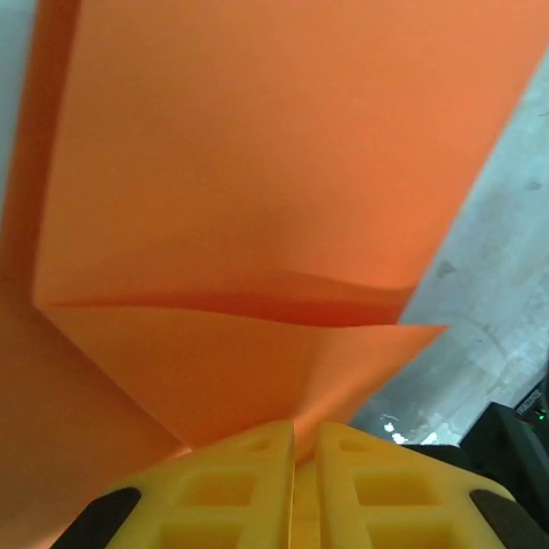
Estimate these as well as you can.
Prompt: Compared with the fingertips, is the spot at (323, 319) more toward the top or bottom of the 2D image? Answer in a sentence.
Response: The spot at (323, 319) is nearer the top of the 2D image than the fingertips.

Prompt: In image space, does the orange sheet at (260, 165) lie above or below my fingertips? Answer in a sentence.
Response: The orange sheet at (260, 165) appears above the fingertips in the picture.

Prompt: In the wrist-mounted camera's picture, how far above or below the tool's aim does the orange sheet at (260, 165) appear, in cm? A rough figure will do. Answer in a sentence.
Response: It's 6 cm up.

